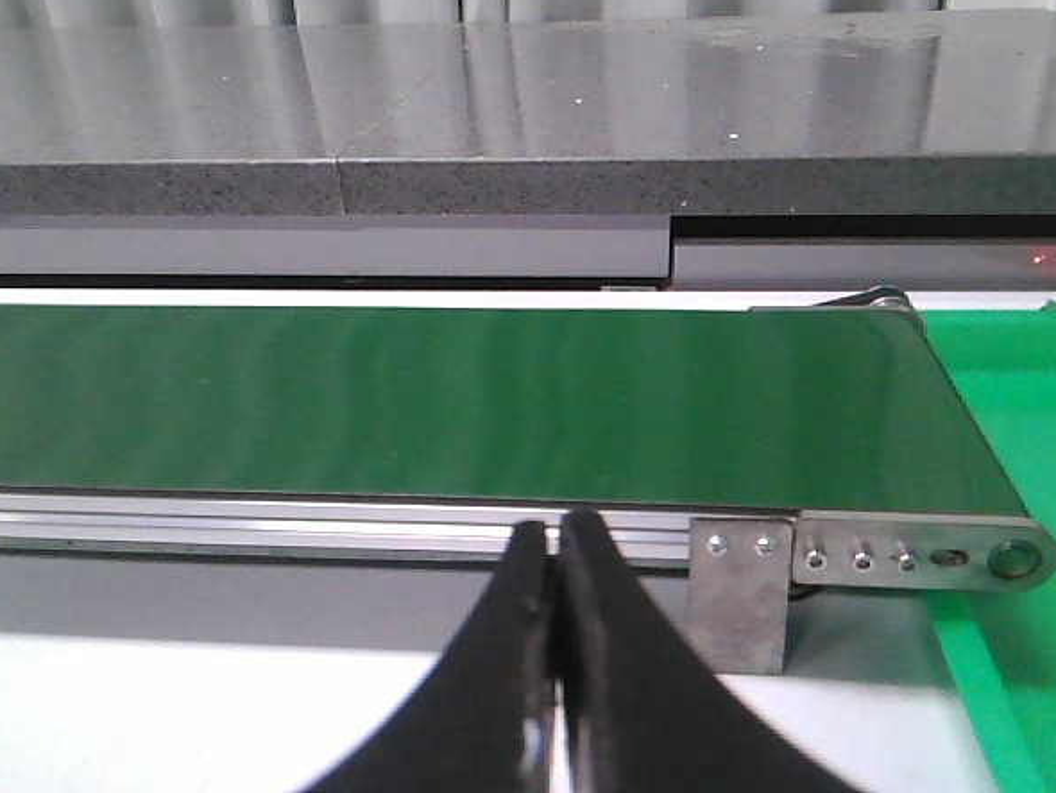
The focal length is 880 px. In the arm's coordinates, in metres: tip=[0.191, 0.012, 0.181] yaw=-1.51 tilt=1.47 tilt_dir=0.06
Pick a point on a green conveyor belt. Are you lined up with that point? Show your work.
Green conveyor belt: pixel (450, 400)
Where the gripper would land if lowered straight down: below the image
Gap right in the image ≈ -0.048 m
Gap up in the image ≈ 0.220 m
Image right, in the arm's axes = (cos(yaw), sin(yaw)) = (cos(-1.51), sin(-1.51)) = (0.061, -0.998)
Image up, in the arm's axes = (-sin(yaw), cos(yaw)) = (0.998, 0.061)
Move = gap right × image right + gap up × image up = -0.048 × (0.061, -0.998) + 0.220 × (0.998, 0.061) = (0.217, 0.061) m
Target = tip + move = (0.191, 0.012) + (0.217, 0.061) = (0.408, 0.073) m
Length of the move = √(0.217² + 0.061²) = 0.225 m
Lined up (within 0.02 m)? 0.225 ≥ 0.02, so no
